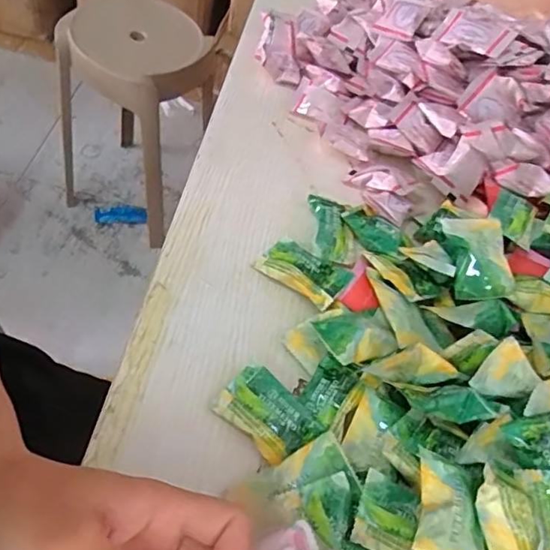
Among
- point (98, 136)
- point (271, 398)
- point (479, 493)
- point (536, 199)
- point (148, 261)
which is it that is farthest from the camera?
point (98, 136)

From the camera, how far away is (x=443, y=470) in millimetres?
279

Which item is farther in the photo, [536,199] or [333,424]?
[536,199]

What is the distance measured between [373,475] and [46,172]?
1.365 metres

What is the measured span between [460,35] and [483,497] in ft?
1.365

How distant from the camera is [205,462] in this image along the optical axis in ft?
1.038

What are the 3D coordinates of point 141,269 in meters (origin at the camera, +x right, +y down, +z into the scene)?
(-0.321, -0.013, 1.282)

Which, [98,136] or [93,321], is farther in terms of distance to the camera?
[98,136]

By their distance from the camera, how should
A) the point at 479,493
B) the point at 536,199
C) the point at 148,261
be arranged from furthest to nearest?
the point at 148,261, the point at 536,199, the point at 479,493

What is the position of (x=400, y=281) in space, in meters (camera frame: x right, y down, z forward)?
(0.090, 0.005, 0.380)

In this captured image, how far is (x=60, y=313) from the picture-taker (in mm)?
1208

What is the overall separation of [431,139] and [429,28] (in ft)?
0.438

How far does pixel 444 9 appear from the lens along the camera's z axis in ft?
2.107

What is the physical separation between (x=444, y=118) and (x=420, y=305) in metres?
0.202

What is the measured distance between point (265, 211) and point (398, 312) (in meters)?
0.142

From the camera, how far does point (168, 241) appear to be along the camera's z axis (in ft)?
1.325

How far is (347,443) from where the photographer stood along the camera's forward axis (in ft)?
1.063

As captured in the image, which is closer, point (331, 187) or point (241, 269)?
point (241, 269)

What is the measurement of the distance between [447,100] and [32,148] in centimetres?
130.7

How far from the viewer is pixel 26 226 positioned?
52.44 inches

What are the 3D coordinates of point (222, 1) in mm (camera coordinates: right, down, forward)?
(-142, -738, 1446)

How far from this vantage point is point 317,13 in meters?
0.613

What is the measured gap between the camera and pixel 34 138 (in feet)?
4.913
